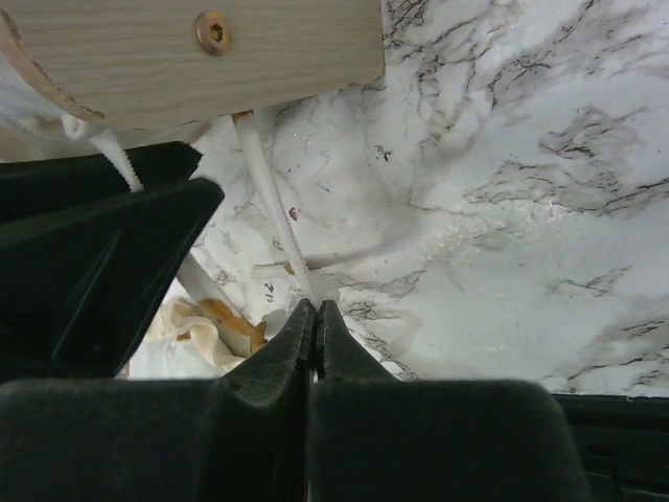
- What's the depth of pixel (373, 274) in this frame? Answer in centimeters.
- 25.7 cm
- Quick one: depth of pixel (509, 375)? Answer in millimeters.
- 227 mm
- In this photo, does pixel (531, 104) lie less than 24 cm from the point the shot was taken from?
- yep
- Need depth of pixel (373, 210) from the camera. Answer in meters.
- 0.236 m
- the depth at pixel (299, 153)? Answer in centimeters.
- 25.2 cm
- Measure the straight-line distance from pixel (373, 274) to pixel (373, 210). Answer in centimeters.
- 4.3 cm
